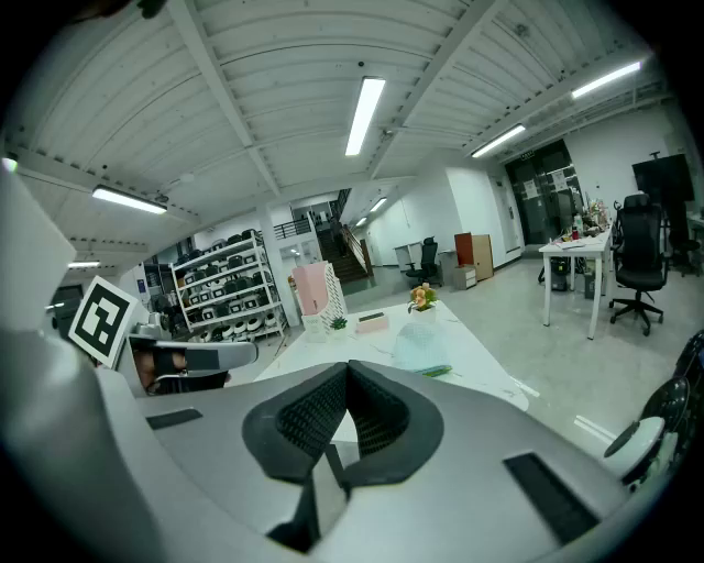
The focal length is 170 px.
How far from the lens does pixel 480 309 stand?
1821mm

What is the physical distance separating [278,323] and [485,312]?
328.0 centimetres

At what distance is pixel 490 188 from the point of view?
111.76 inches

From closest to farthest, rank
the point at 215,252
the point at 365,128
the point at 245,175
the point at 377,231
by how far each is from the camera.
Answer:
the point at 365,128 → the point at 245,175 → the point at 215,252 → the point at 377,231

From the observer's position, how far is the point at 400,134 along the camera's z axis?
190.4 centimetres

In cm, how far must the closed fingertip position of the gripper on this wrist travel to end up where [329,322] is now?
61.1

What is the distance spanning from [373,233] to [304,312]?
469.9cm

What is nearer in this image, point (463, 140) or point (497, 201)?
point (463, 140)

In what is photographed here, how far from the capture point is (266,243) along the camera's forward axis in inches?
125.69

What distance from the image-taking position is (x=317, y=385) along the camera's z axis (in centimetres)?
7.3

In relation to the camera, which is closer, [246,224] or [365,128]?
[365,128]

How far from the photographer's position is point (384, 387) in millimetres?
70

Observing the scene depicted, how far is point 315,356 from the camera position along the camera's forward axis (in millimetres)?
553

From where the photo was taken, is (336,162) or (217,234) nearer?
(336,162)

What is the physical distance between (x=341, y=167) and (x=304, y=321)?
3302mm

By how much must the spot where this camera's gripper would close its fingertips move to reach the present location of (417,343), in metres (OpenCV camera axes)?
(0.192, 0.126, 0.316)

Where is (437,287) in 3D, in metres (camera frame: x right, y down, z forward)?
(1.785, 0.181, 3.173)

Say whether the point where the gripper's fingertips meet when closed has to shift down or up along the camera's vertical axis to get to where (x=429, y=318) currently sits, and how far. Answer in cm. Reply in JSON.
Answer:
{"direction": "down", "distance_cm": 8.6}

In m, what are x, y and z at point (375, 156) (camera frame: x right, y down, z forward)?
(0.482, -2.314, 2.711)

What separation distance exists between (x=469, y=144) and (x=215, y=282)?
5.93m

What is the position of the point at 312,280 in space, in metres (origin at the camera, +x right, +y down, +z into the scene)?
(-0.150, 0.009, 0.657)

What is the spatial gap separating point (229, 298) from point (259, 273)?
0.82m

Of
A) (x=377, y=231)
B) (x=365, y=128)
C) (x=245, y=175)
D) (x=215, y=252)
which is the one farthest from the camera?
(x=377, y=231)

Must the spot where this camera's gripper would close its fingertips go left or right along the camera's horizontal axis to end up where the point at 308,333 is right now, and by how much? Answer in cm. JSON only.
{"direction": "left", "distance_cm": 16.6}

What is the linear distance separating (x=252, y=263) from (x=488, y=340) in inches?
140.39

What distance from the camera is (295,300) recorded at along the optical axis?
3369mm

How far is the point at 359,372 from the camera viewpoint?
0.295 feet
